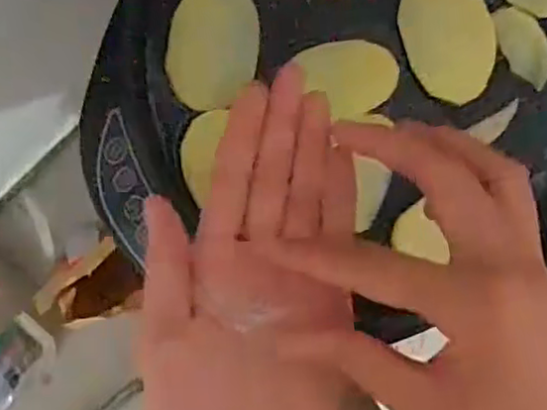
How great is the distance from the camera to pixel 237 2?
1.358 ft

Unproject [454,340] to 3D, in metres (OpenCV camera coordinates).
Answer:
(0.057, 0.042, 0.212)

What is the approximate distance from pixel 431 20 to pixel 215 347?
275mm

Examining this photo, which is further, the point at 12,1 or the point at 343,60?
the point at 12,1

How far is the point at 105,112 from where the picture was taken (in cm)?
40.9

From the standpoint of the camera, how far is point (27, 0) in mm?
1064

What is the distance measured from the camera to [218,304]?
260 millimetres

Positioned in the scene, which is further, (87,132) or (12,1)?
(12,1)

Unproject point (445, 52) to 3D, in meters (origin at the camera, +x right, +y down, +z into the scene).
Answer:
(0.110, -0.097, 0.428)

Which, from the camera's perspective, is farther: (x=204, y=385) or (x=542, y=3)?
(x=542, y=3)

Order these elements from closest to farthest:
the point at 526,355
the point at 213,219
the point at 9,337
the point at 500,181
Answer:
the point at 526,355 → the point at 500,181 → the point at 213,219 → the point at 9,337

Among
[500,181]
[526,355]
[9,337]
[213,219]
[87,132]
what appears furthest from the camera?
[9,337]

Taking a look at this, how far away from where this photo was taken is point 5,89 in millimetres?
1057

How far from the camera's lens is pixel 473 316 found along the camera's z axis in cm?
20.9

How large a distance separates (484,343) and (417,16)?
0.272 m

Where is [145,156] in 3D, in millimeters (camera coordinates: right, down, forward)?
(-79, -30, 408)

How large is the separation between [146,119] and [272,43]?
9.2 centimetres

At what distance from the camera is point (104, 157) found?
1.339 feet

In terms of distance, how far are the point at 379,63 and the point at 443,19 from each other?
0.171 ft

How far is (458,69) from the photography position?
1.409 ft

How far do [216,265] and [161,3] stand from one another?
213mm

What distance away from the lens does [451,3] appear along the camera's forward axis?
42.2 cm

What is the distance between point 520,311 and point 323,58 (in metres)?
0.239
